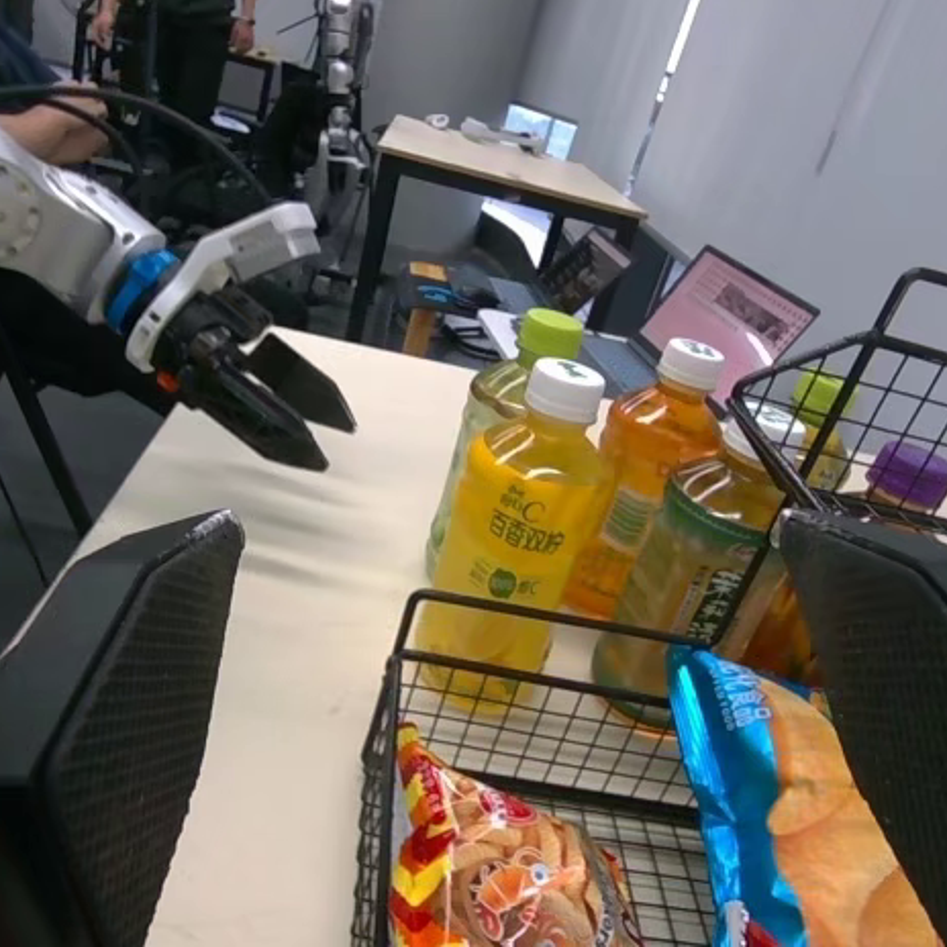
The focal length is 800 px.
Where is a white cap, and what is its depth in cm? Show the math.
Location: (566, 390)
Edge pixels: (529, 378), (599, 401)
Size in pixels = √((599 - 529)² + (401 - 378)²) = 74 px
Physical size ≈ 3.0 cm
Distance = focal length × physical size / size in pixels = 800 × 3.0 / 74 = 32.4 cm
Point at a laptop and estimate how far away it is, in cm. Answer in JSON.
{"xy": [717, 303], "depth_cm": 135.7}
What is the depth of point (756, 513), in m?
0.339
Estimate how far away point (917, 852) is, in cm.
7.6
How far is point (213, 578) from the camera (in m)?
0.091
